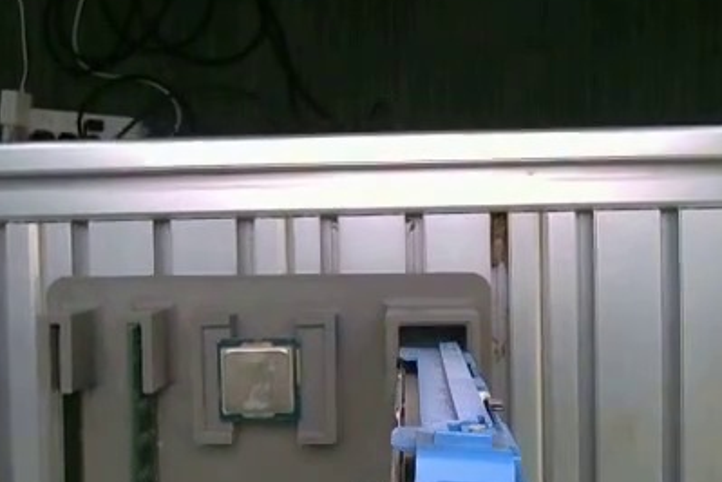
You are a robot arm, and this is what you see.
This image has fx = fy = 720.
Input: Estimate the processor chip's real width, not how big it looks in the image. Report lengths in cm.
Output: ~3.4 cm.
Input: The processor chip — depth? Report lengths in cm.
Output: ~31.9 cm.
